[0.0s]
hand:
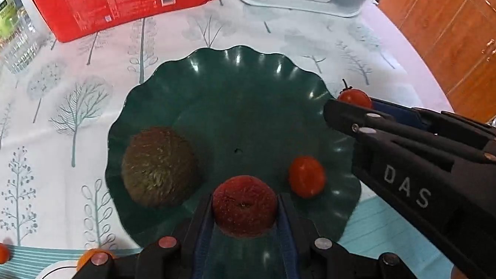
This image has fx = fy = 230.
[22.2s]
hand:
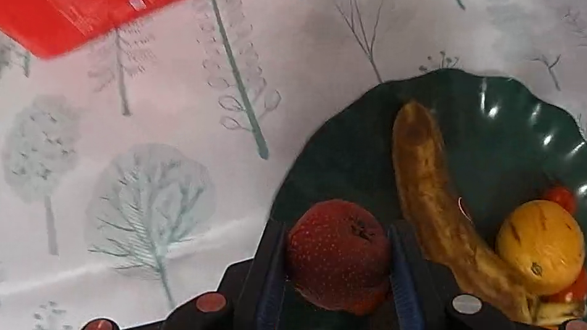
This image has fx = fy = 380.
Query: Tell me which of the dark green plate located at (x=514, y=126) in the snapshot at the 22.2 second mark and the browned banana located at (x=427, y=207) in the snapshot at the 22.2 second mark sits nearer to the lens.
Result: the browned banana
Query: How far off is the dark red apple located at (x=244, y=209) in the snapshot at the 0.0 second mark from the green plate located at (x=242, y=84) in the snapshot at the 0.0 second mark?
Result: 0.172 metres
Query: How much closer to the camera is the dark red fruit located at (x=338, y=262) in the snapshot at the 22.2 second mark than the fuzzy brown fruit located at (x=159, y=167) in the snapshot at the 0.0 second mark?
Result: 0.052 metres
